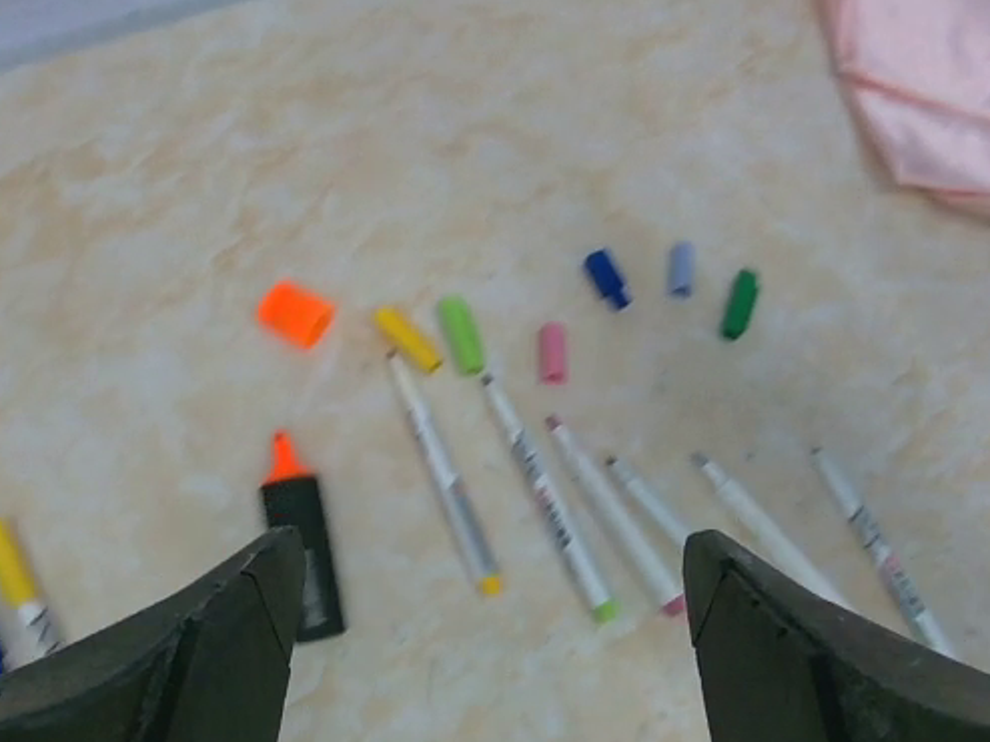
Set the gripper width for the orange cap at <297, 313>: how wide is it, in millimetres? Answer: 34
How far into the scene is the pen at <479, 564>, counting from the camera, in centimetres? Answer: 35.7
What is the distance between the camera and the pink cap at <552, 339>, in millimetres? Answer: 405
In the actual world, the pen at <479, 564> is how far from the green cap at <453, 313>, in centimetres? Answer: 13.1
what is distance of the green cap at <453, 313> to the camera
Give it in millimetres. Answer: 403
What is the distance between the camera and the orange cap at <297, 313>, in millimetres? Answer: 394
